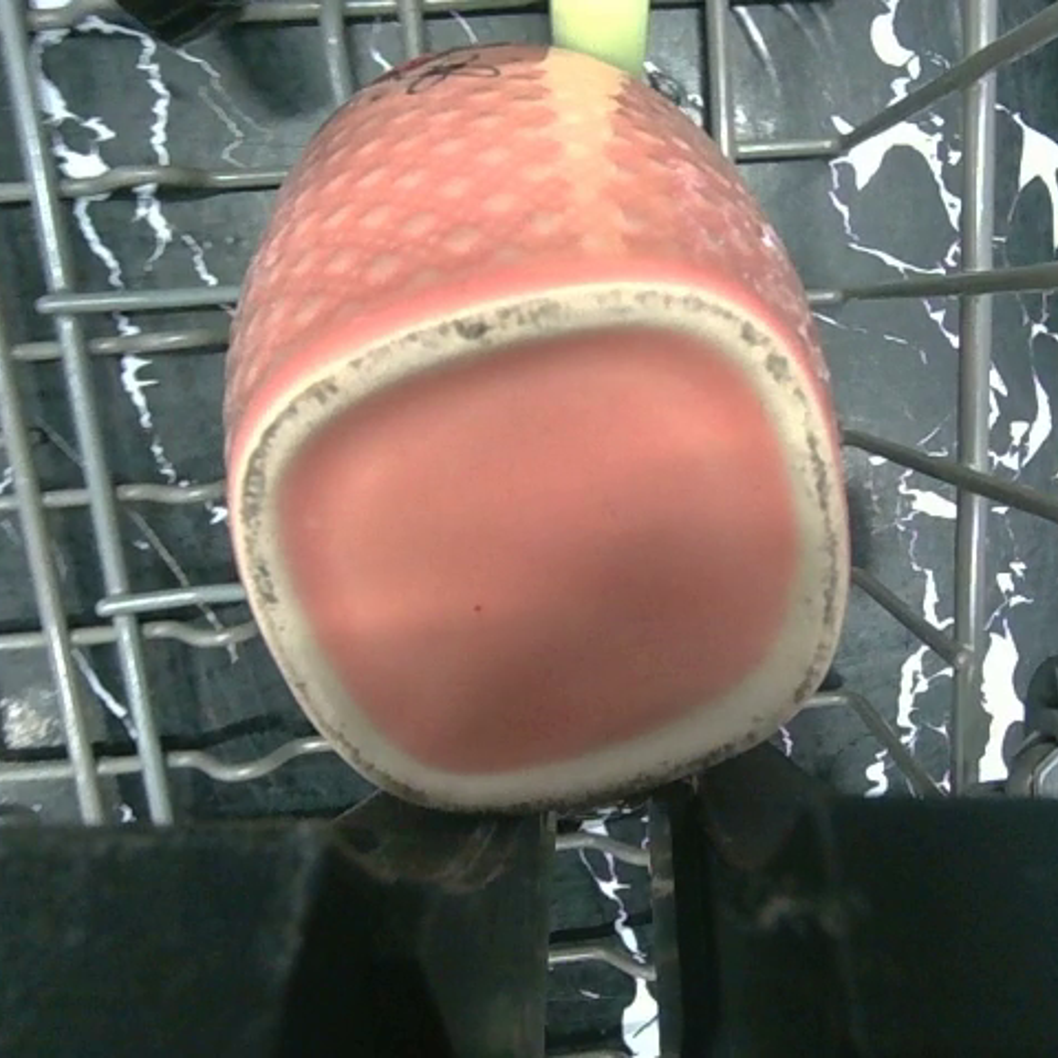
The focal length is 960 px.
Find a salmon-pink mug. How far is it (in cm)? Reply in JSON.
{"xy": [538, 497], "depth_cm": 7.2}
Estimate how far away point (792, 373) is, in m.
0.074
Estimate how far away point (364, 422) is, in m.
0.069
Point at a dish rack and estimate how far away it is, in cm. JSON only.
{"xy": [71, 519], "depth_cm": 19.4}
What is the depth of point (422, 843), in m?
0.078
